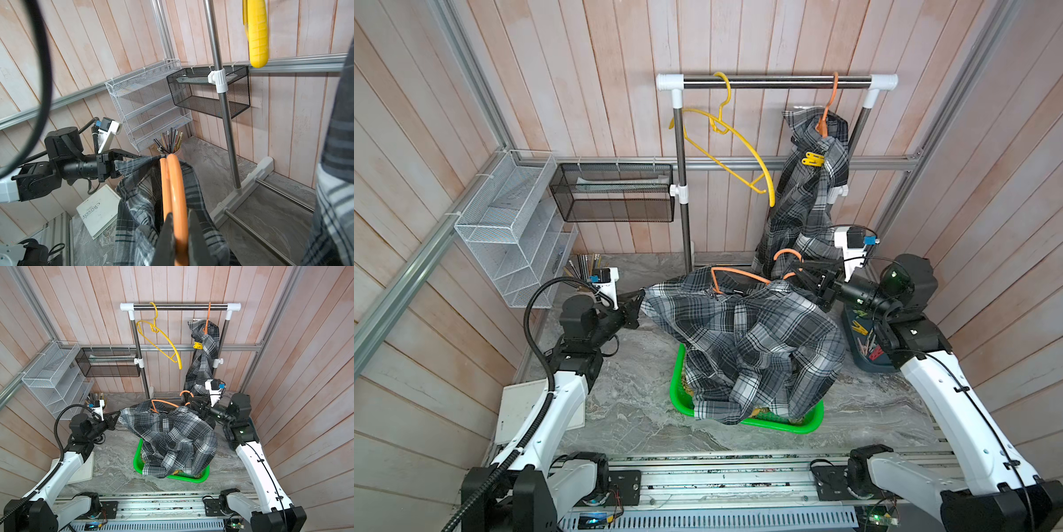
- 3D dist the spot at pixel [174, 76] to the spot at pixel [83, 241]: 696 mm.
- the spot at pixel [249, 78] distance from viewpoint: 574 mm.
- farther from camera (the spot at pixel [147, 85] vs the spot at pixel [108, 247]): The spot at pixel [147, 85].
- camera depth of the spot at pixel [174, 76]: 728 mm.
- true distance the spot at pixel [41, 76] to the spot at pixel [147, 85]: 384 mm.
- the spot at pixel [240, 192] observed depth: 537 mm.
